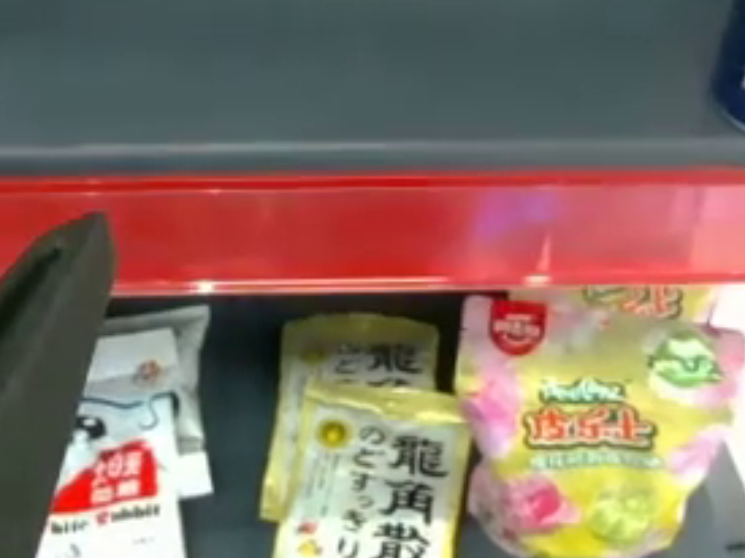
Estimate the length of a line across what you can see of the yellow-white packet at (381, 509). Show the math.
True size: about 12.4 cm
Edge pixels: (294, 496), (457, 522)
Size in pixels = sqrt((457 - 294)^2 + (522 - 496)^2) = 165 px
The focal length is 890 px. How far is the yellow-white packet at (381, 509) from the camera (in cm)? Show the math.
Distance = focal length * true size / size in pixels = 890 * 12.4 / 165 = 66.9 cm
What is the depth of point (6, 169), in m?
0.294
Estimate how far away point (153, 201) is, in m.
0.287
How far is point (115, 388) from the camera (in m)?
0.690
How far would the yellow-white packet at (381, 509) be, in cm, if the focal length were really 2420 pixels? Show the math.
Distance = focal length * true size / size in pixels = 2420 * 12.4 / 165 = 181.9 cm
